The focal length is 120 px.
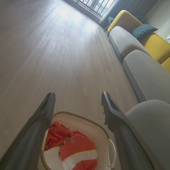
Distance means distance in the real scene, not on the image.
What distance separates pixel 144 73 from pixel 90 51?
2.334 feet

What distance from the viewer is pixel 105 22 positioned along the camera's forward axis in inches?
131.48

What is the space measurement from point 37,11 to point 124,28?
197.5 cm

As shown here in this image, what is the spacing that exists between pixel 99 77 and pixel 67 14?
1675 millimetres

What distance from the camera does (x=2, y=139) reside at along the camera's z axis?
0.442 m

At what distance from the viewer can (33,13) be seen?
4.575ft

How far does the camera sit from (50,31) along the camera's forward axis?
1.327 metres

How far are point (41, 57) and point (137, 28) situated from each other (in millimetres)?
2478

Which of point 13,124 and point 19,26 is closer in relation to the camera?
point 13,124

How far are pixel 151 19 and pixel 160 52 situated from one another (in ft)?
5.505

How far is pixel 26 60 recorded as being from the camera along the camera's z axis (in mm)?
800

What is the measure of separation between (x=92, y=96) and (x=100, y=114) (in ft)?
0.521

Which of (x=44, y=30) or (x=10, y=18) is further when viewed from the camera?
(x=44, y=30)

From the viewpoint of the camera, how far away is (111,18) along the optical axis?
303.0cm

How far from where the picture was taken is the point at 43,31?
1215 millimetres

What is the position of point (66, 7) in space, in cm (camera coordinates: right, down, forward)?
(-42.4, -171.3, 248.3)

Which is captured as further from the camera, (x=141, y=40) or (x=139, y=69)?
(x=141, y=40)

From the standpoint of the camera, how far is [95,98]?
0.943 meters

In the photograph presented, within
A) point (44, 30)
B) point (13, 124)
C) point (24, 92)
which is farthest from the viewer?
point (44, 30)

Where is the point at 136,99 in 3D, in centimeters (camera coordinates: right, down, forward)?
(58.9, 16.9, 133.9)

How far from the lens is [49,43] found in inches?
43.68

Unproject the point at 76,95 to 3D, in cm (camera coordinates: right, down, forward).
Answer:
(-6.1, 7.5, 84.9)

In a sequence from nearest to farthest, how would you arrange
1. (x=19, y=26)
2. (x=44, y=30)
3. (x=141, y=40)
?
1. (x=19, y=26)
2. (x=44, y=30)
3. (x=141, y=40)
